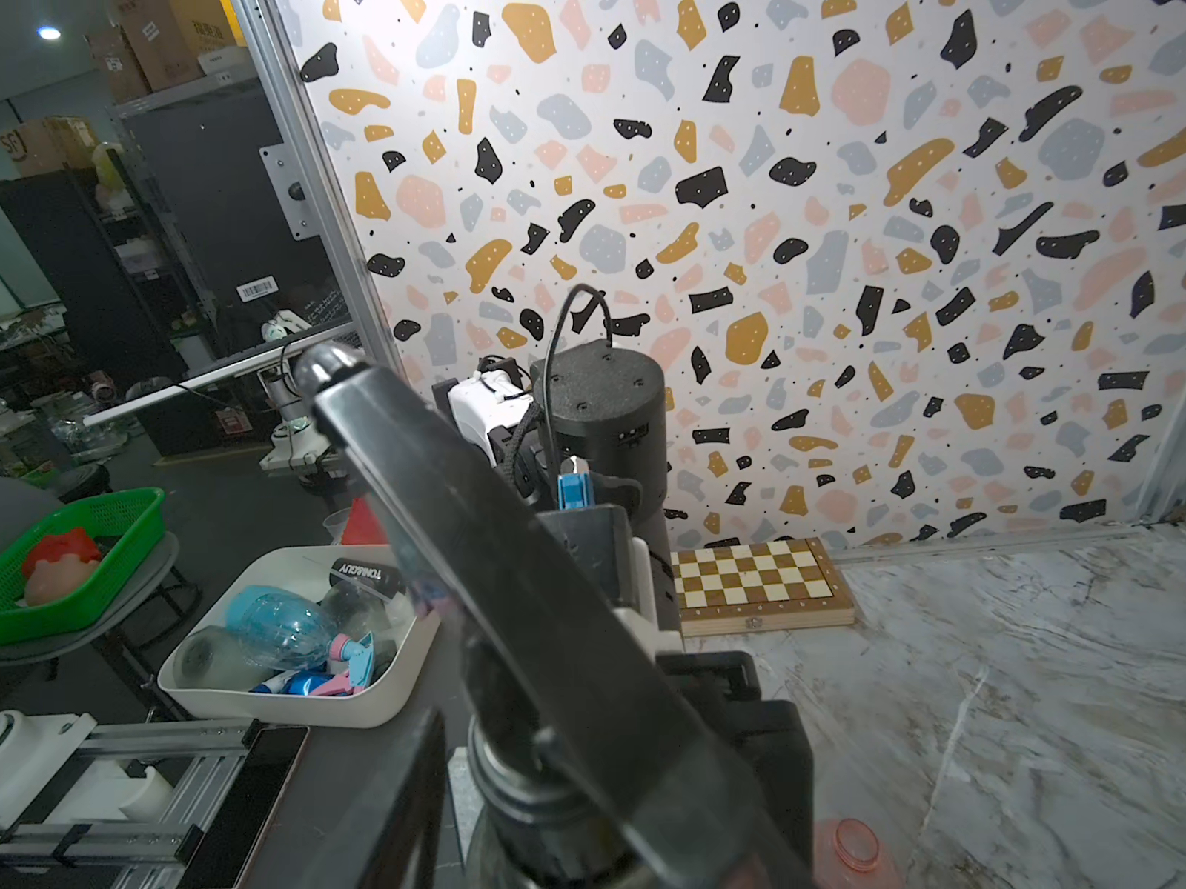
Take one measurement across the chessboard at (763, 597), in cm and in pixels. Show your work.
Physical span ≈ 11.6 cm
Edge pixels: (760, 544), (766, 630)
Span in pixels = √((766 - 760)² + (630 - 544)²) = 86 px
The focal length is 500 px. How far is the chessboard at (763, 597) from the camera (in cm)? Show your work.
Distance from the camera = focal length × physical span / span in pixels = 500 × 11.6 / 86 = 67.4 cm
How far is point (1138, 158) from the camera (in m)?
0.522
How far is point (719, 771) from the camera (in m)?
0.060
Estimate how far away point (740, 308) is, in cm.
63.7
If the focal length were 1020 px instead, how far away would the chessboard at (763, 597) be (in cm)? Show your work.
Distance from the camera = focal length × physical span / span in pixels = 1020 × 11.6 / 86 = 137.6 cm
